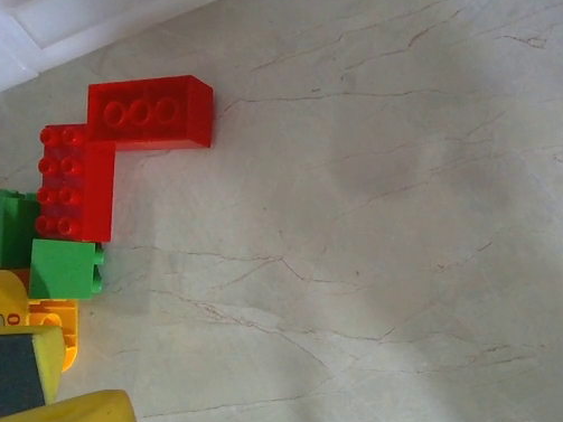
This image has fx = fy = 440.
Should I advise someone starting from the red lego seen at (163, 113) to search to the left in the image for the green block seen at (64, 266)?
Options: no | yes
yes
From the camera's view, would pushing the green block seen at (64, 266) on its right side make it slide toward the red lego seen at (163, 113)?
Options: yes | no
no
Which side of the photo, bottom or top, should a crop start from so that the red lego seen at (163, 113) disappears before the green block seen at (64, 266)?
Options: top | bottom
top
